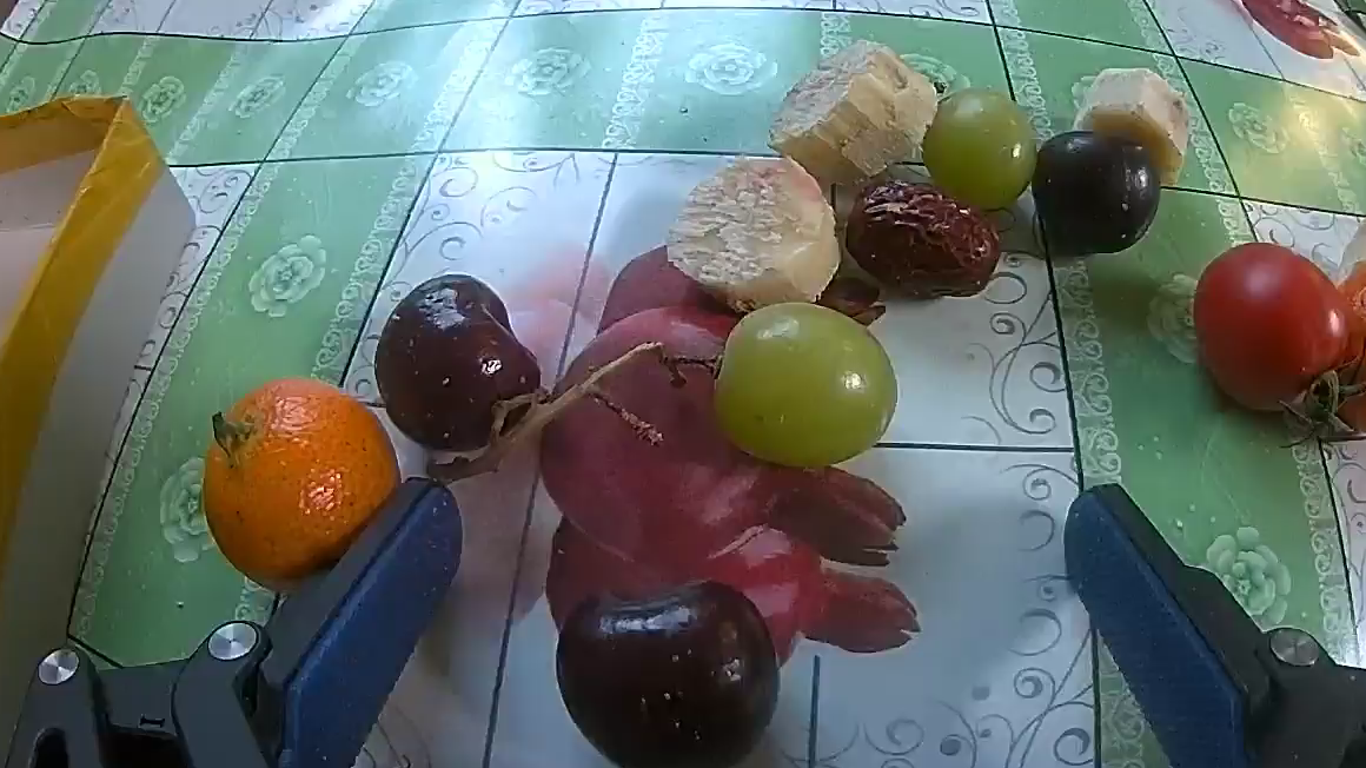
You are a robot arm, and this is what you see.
For the log: distance between the green grape near (806, 384) and the tomato near (1271, 325) in metres?

about 0.087 meters

How much is the width of the green grape near (806, 384) in metres?

about 0.028 meters

Measure the straight-line distance from the dark plum near (668, 676) to the dark round fruit near (1098, 190). (in metres)

about 0.119 meters

Between the mandarin near (299, 478) and the red jujube near (923, 240), what's the distance in metres?

about 0.112 meters

